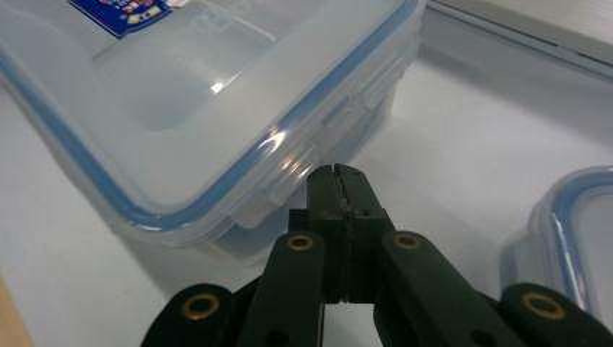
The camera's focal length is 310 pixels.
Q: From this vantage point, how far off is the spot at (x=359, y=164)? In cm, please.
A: 15.5cm
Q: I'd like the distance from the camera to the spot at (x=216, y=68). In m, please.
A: 0.196m
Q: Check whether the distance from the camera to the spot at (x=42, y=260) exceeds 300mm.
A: No
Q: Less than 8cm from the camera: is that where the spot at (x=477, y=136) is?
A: No
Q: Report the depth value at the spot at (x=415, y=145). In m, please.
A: 0.155m
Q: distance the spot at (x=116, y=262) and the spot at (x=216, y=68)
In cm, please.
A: 12.3cm
